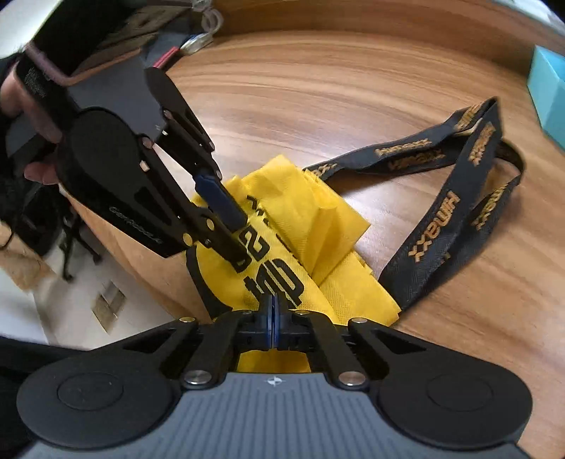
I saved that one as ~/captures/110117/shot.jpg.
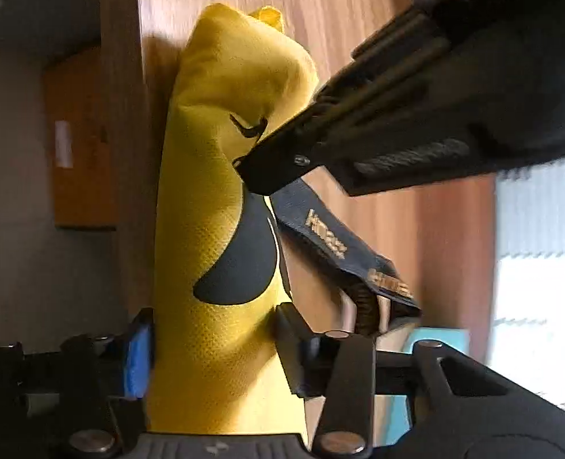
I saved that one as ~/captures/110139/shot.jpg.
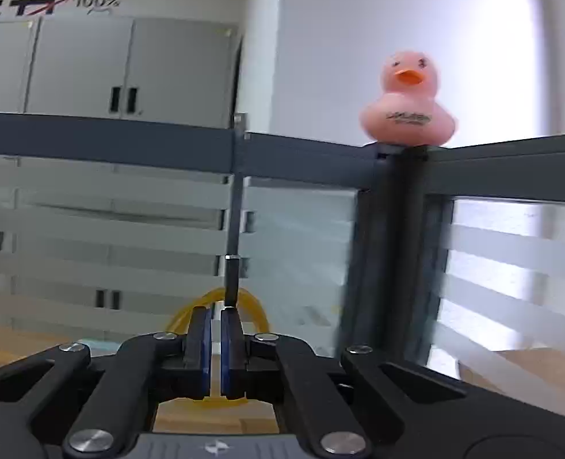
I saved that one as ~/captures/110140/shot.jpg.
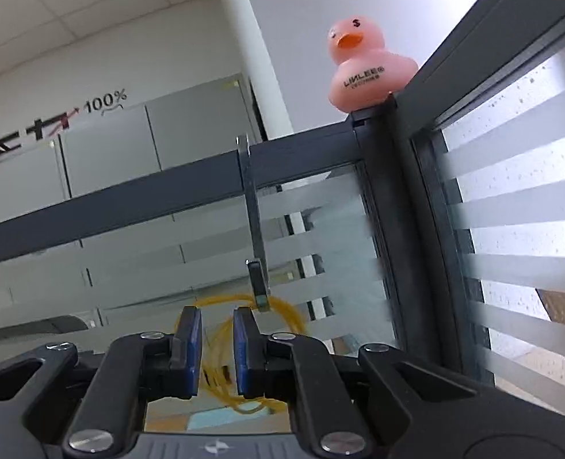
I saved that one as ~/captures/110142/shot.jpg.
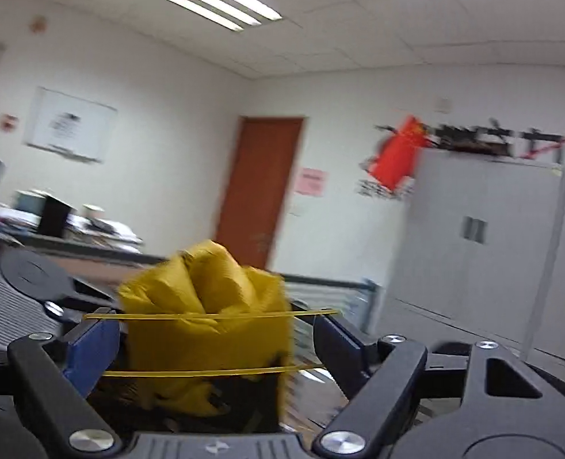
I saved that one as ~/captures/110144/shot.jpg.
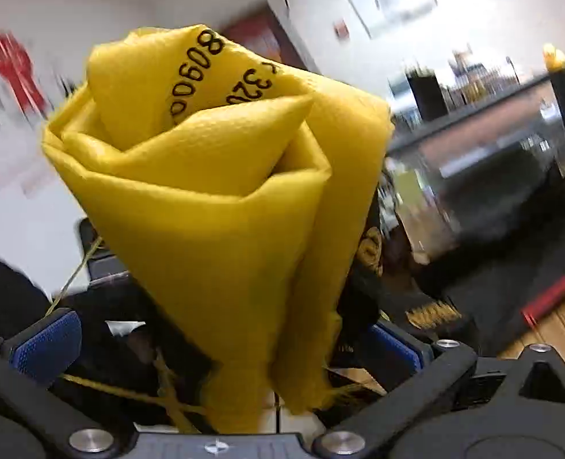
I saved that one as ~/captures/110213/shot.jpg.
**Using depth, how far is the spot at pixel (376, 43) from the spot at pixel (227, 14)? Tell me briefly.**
Best guess: 64.5 in.

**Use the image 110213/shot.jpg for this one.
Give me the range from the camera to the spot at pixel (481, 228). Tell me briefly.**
Looks like 34.1 in.

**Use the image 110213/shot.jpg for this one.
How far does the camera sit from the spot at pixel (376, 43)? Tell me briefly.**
It's about 157.8 in away.

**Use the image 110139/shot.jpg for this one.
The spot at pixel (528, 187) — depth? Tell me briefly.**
I'd say 25.4 in.

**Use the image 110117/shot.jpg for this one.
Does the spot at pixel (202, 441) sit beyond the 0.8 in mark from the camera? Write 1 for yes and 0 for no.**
1

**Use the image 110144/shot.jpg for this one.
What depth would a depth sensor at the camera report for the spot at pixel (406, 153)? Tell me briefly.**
I'd estimate 100.4 in.

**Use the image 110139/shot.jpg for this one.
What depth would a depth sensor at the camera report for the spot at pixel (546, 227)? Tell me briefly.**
It's 25.2 in away.

